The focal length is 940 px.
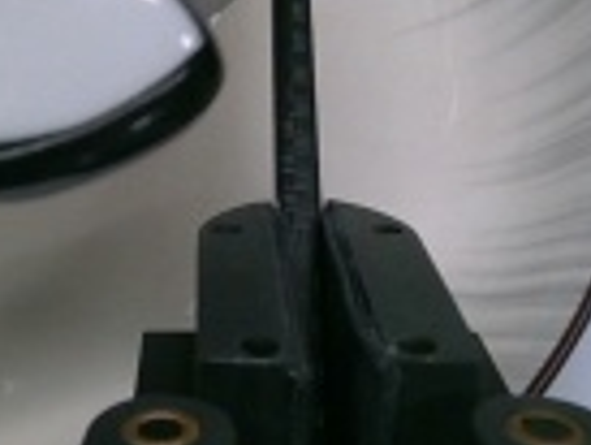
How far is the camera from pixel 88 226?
138 mm

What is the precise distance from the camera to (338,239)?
3.81 inches

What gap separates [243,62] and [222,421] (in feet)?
0.297

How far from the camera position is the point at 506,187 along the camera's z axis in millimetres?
131

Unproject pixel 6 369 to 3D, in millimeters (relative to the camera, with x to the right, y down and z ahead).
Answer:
(-41, 21, 128)

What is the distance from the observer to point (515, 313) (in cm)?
11.4

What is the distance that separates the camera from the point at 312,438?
8.9 cm

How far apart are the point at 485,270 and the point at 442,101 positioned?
0.033 meters

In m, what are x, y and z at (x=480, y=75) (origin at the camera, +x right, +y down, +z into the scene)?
(0.027, -0.022, 0.145)

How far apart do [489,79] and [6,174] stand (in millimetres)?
107

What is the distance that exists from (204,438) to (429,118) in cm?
8.7

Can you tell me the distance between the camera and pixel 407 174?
0.465ft

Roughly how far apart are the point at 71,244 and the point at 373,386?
0.071 m

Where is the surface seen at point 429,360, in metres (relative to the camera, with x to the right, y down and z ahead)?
(0.010, 0.011, 0.076)

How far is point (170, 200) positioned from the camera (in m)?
0.140

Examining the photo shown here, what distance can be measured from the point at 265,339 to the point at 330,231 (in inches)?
0.86

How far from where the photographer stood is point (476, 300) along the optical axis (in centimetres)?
12.2

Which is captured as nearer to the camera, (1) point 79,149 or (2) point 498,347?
(1) point 79,149

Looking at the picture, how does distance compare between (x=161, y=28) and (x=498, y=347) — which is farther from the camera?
(x=498, y=347)

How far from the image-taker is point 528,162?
0.130 m
